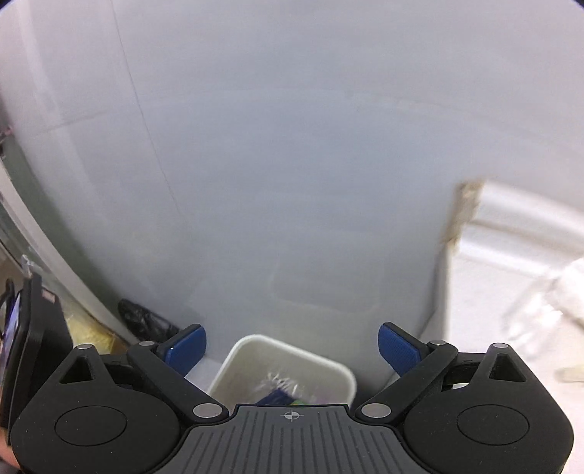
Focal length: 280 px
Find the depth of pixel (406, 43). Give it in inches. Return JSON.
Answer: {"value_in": 6}
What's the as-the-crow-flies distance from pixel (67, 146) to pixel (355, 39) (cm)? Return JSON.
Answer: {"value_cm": 48}
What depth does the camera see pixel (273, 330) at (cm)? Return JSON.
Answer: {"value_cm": 53}
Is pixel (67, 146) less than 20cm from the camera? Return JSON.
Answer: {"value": false}
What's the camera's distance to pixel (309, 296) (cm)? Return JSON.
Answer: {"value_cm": 40}
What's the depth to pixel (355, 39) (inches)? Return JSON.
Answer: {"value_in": 7}
